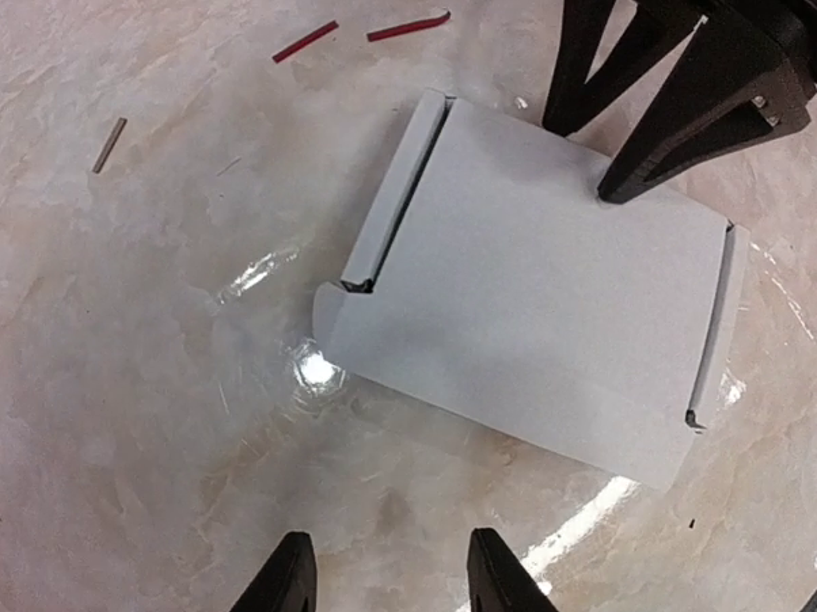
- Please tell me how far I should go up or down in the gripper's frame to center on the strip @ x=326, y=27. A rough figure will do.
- I'd say 5 inches up.
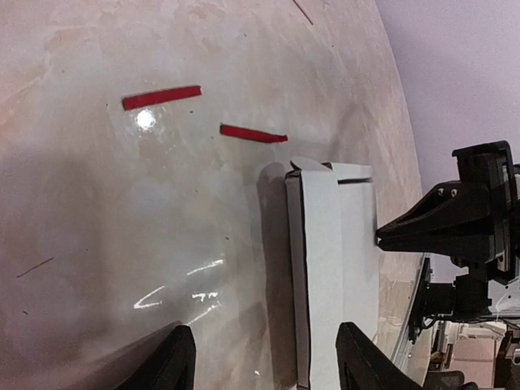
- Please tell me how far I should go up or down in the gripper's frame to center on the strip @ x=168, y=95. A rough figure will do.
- I'd say 3 inches up.
